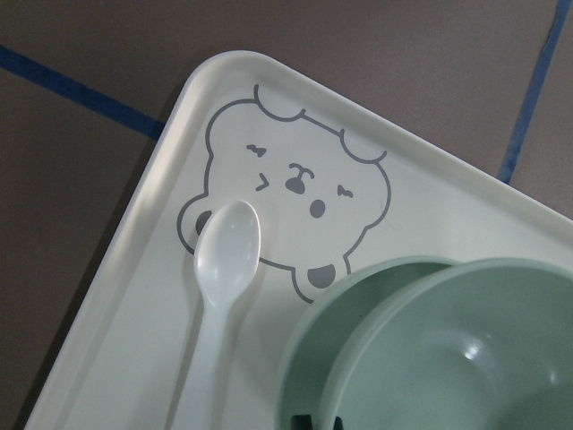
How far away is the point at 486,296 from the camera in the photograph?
19.0 cm

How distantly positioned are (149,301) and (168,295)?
0.033 feet

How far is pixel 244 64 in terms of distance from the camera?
223 mm

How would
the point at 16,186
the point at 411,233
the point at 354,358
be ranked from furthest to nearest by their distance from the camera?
the point at 411,233
the point at 16,186
the point at 354,358

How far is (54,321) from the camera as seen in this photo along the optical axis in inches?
7.98

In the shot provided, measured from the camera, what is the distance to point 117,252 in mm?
204

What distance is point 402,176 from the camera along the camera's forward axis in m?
0.249

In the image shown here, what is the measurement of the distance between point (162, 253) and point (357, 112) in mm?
133

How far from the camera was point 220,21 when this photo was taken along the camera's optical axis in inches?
8.96

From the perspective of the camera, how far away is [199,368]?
0.214 meters

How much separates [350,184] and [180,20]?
0.129 m

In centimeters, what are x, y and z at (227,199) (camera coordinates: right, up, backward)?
(-3.2, 1.0, -22.4)

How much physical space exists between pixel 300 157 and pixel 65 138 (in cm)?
12.1

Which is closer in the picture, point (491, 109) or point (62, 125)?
point (62, 125)

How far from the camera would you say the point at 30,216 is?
0.663 ft

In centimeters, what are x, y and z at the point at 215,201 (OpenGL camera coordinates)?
(-3.8, 0.9, -22.2)

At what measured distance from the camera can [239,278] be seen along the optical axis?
0.215 meters

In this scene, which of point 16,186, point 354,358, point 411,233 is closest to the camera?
point 354,358

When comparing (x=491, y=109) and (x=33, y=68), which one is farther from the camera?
(x=491, y=109)

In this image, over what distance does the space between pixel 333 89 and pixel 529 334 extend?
6.41 inches

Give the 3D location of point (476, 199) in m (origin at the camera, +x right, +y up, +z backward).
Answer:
(0.119, 0.011, -0.260)

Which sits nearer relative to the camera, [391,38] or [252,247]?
[252,247]

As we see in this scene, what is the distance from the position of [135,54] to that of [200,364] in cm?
16.4
